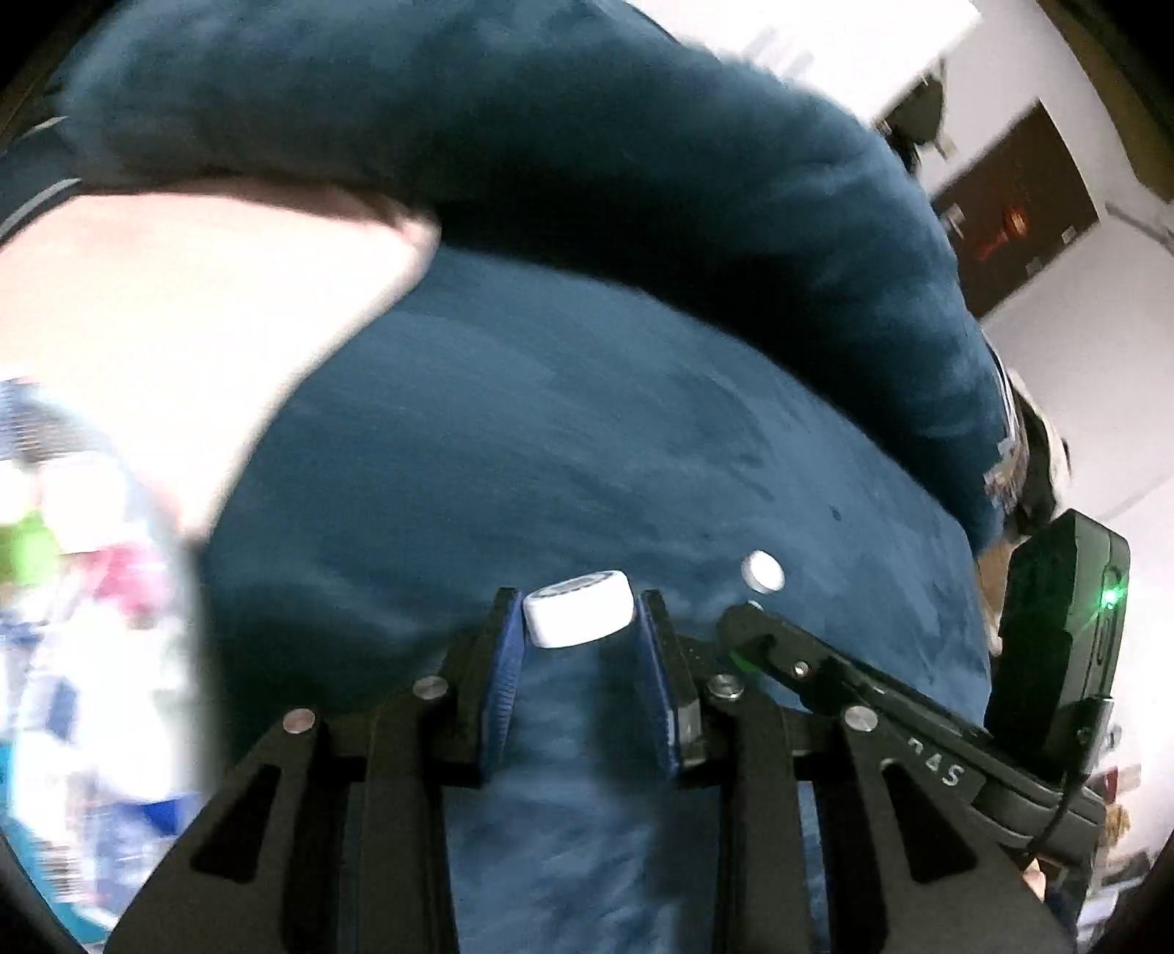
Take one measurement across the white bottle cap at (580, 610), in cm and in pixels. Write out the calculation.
True size ≈ 2.9 cm
Edge pixels: (525, 626), (633, 595)
Size in pixels = √((633 - 525)² + (626 - 595)²) = 112 px
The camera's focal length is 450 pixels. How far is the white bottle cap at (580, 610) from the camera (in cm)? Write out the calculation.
Depth = focal length · true size / size in pixels = 450 · 2.9 / 112 = 11.7 cm
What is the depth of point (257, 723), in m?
0.146
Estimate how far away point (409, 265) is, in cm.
31.5
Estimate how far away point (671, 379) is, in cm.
39.9
